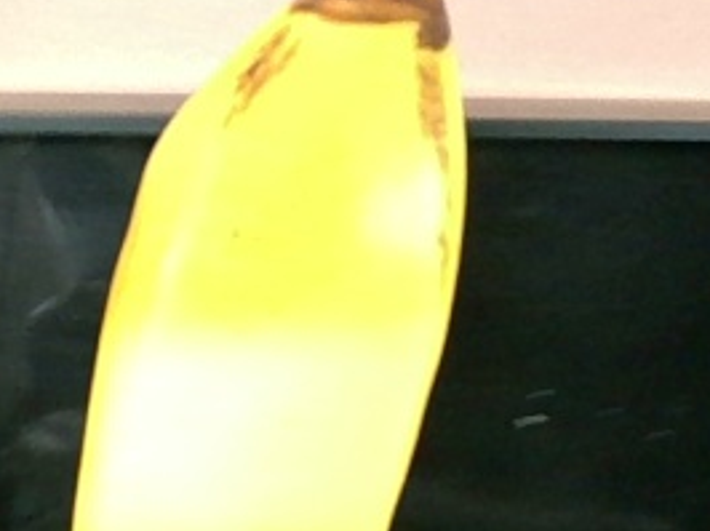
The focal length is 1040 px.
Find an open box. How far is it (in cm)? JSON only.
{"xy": [697, 422], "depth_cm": 33.3}
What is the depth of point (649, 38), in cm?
29.8
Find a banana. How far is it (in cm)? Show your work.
Position in the image: (257, 473)
Opposite edges: (93, 393), (409, 461)
Apparent size = √((409 − 93)² + (461 − 393)²) = 323 px
True size ≈ 3.4 cm
Depth = focal length × true size / apparent size = 1040 × 3.4 / 323 = 10.9 cm
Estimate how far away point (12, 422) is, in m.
0.34
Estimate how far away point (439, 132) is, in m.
0.10
